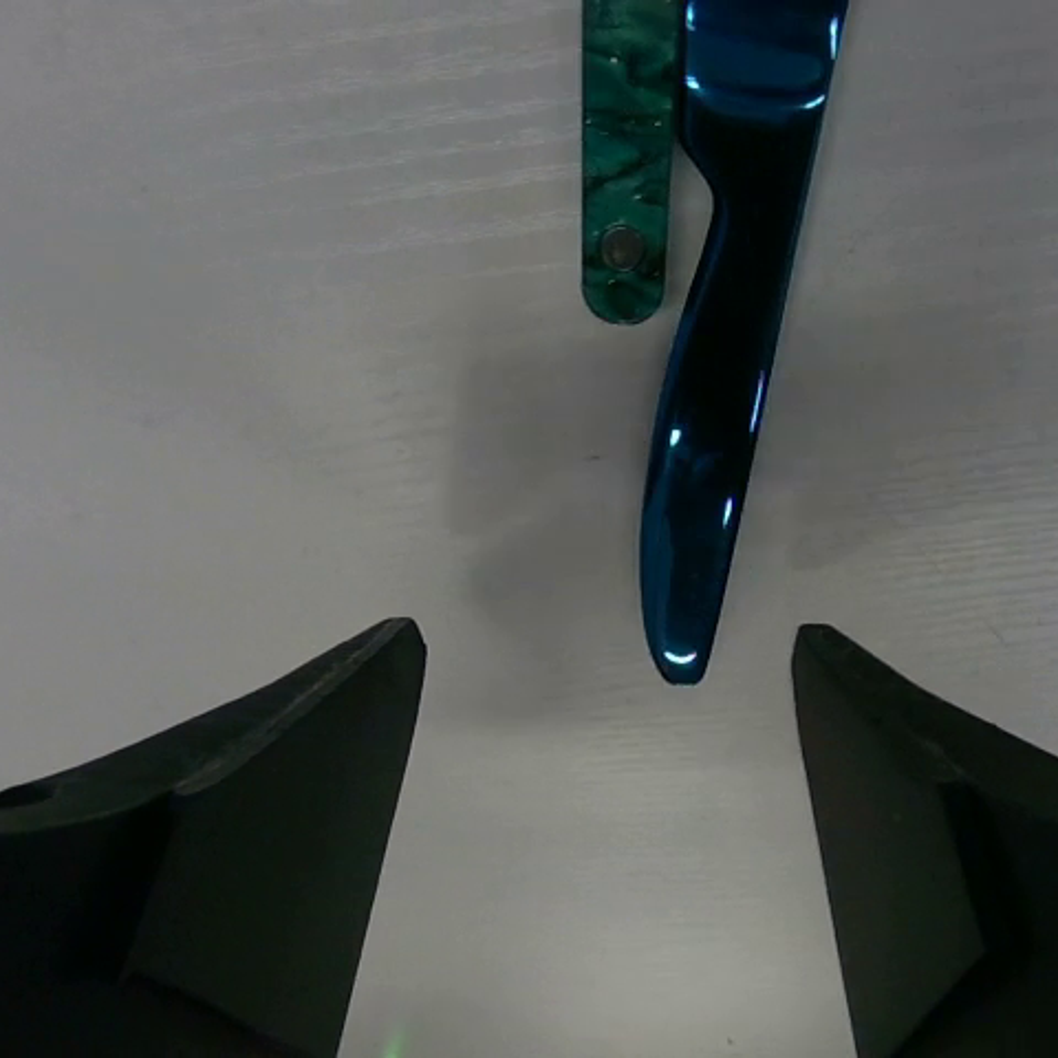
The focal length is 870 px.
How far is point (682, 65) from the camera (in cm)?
10.7
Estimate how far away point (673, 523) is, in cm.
15.1
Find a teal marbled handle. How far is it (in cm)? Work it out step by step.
Position in the image: (624, 177)
Opposite edges: (583, 162), (671, 162)
Apparent size = 671 - 583 = 88 px
Real size ≈ 1.2 cm
Depth = focal length · real size / apparent size = 870 · 1.2 / 88 = 11.9 cm
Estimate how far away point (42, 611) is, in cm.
17.8
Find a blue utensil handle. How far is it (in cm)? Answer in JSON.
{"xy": [715, 397], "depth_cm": 13.6}
